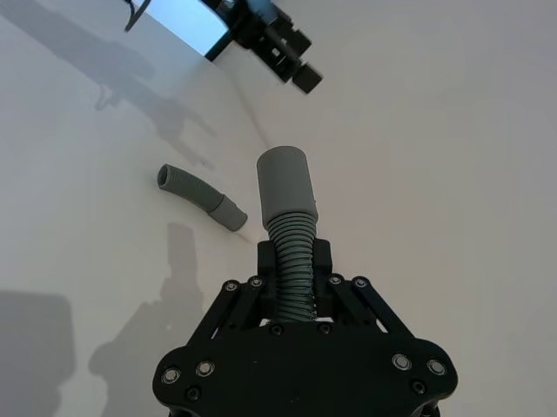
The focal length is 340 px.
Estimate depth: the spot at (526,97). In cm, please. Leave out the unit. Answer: 44.5
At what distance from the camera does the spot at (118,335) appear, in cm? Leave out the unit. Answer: 22.5
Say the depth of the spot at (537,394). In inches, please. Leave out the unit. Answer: 14.6
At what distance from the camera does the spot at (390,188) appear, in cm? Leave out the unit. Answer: 54.5
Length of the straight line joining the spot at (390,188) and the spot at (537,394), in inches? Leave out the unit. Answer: 12.3
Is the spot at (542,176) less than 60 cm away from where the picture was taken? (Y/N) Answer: Y
